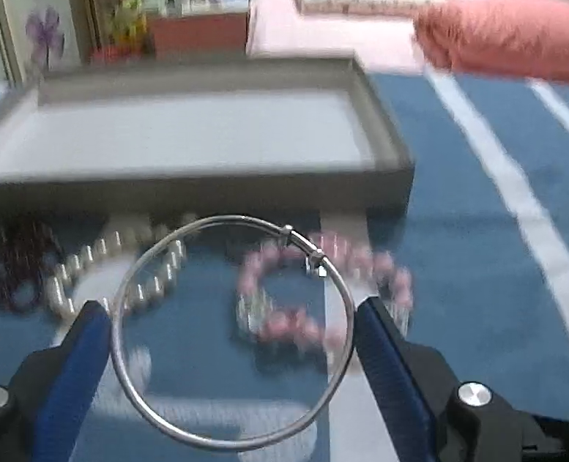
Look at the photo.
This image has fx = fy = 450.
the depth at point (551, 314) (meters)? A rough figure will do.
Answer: 0.20 m from the camera.
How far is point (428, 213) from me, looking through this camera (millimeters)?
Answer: 262 mm from the camera.
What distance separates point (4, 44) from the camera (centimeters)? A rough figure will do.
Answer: Maybe 129 cm.
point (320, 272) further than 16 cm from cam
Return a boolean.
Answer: true
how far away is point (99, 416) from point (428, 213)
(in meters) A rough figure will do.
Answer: Estimated: 0.21 m.
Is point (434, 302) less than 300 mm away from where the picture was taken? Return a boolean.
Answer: true
